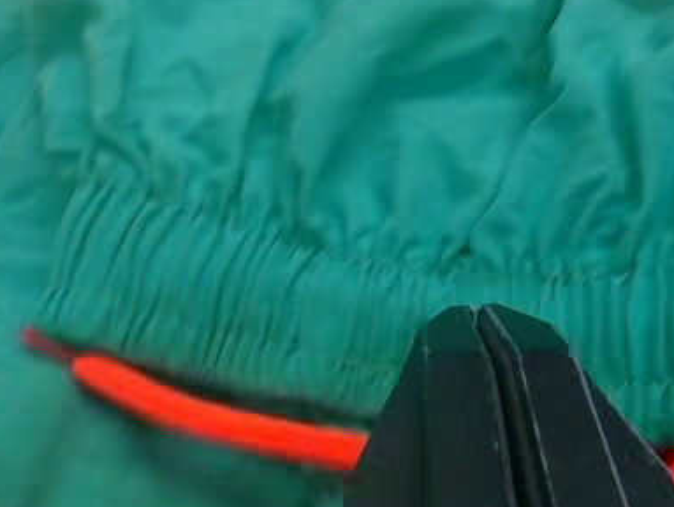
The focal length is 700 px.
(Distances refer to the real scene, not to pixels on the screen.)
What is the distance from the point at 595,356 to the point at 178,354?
0.188 feet

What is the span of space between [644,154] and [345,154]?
47 mm

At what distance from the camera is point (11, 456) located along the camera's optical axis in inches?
3.56

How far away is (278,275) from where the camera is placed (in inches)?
4.03

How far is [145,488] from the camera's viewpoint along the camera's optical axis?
91 millimetres

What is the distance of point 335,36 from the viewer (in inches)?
4.80

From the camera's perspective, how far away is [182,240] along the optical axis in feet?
0.339

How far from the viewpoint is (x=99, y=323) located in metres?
0.099

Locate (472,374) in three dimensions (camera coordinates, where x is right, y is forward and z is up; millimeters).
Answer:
(14, 70, -12)

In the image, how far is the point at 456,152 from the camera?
113mm

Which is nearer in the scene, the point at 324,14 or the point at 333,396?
the point at 333,396

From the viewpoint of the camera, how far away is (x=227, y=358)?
9.8 cm

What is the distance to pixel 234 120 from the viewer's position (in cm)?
11.3

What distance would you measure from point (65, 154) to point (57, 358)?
0.109 ft

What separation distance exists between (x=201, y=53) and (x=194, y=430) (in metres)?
0.067

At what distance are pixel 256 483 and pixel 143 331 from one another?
26 millimetres

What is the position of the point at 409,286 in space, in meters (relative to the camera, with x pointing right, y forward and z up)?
(0.011, 0.102, -0.005)

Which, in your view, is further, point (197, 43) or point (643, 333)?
point (197, 43)

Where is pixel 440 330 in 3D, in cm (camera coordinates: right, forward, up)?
(1.2, 8.0, -0.9)

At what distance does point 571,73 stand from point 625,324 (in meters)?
0.048
